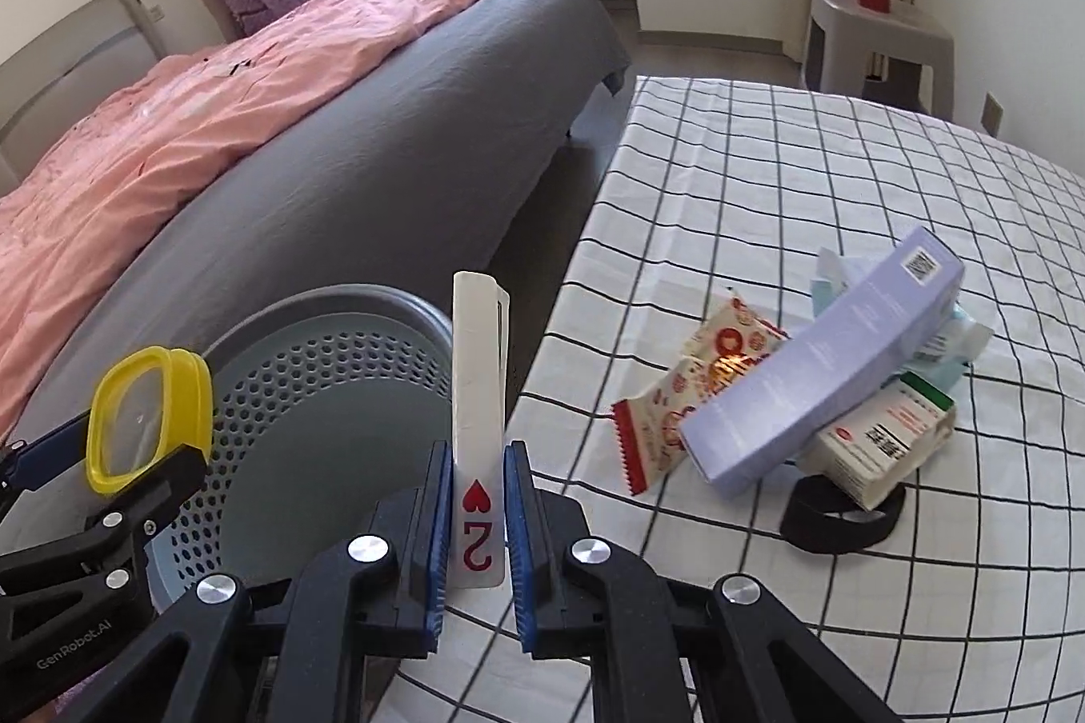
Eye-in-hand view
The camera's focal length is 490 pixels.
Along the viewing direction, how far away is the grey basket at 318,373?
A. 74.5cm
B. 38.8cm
B
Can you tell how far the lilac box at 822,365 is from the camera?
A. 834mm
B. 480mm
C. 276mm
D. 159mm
D
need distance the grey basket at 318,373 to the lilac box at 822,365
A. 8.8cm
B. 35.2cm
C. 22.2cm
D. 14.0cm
B
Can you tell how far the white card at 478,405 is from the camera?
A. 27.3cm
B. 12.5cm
B
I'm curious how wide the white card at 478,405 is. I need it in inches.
0.5in
